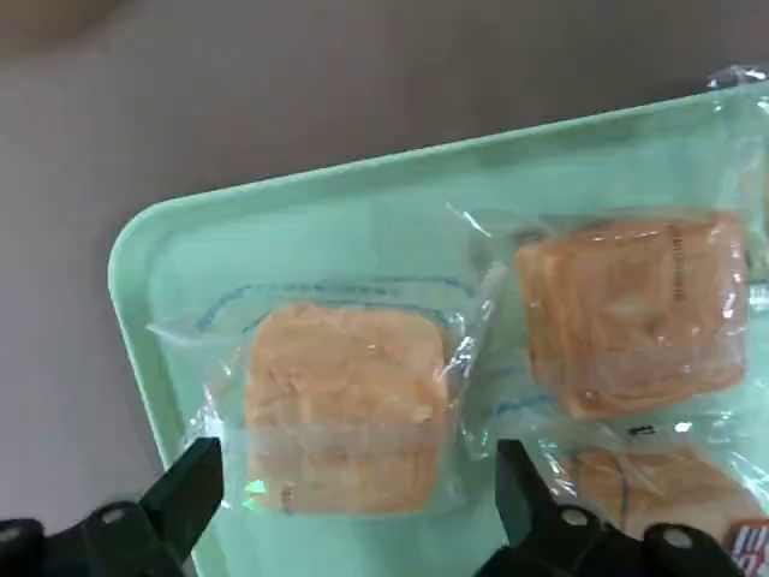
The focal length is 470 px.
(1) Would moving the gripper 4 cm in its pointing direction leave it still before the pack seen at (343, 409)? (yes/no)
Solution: no
